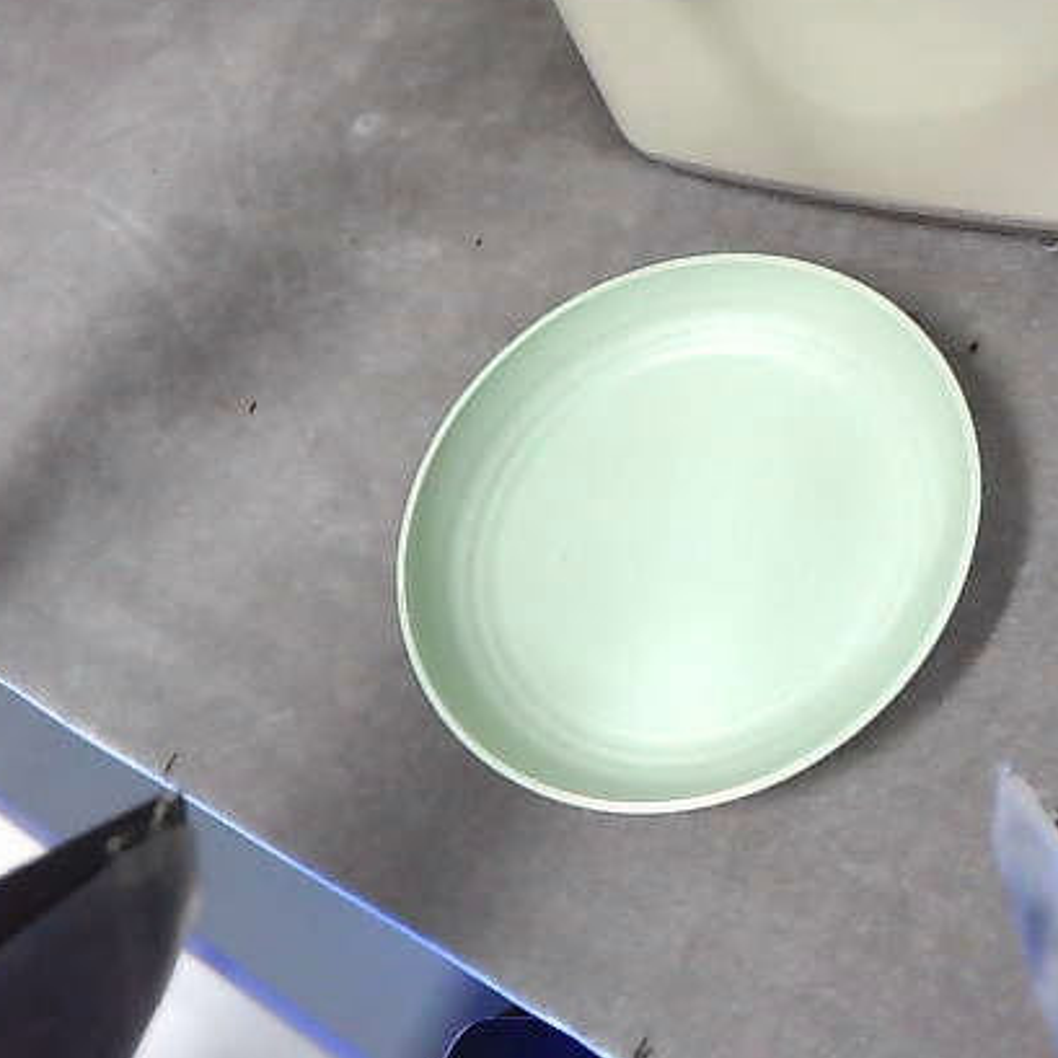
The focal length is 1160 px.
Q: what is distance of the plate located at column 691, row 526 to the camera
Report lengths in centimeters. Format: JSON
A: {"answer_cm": 39.3}
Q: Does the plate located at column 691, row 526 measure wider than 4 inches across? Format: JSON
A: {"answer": true}
